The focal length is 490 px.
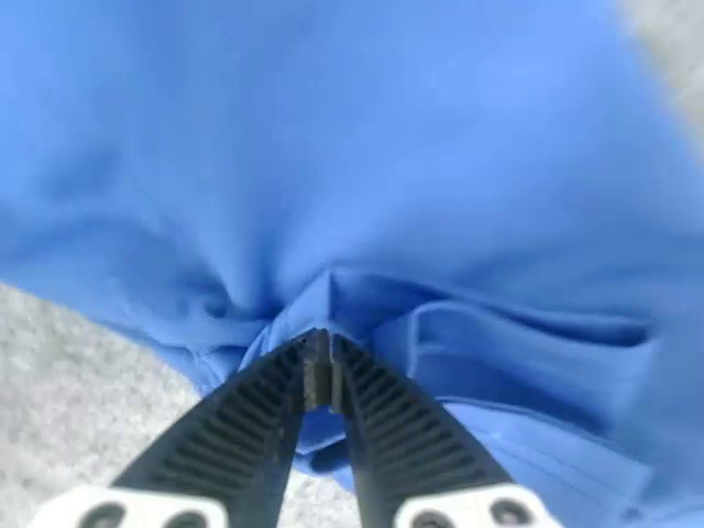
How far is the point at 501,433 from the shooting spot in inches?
5.29

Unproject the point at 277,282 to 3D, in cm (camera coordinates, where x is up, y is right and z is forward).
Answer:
(-0.5, -2.2, 12.9)

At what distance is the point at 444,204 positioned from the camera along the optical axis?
0.120m

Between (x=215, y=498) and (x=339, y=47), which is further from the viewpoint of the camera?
(x=339, y=47)

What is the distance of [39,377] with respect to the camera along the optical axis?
0.516 ft

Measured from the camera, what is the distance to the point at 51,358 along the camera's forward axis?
0.154 m

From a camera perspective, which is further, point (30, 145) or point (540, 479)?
point (540, 479)

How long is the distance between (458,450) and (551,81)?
0.080 meters

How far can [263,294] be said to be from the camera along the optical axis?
12.9cm

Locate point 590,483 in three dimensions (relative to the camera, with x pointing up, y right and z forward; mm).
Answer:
(-60, 62, 136)

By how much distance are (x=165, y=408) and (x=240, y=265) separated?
0.067 metres

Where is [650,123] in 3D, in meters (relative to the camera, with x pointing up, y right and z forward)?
(0.032, 0.066, 0.115)

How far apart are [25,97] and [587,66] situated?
0.125 meters

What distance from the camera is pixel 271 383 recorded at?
4.11 inches

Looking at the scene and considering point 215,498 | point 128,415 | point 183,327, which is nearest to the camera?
point 215,498

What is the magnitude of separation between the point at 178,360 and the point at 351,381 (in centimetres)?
5.6

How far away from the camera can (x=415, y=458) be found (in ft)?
0.285

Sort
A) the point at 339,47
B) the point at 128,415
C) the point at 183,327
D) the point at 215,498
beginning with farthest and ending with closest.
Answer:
the point at 128,415 > the point at 183,327 > the point at 339,47 > the point at 215,498

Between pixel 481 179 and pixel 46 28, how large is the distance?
0.101 metres

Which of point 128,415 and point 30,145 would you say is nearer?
point 30,145

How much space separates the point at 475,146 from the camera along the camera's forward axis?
115 mm

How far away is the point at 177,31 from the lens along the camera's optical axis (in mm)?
105
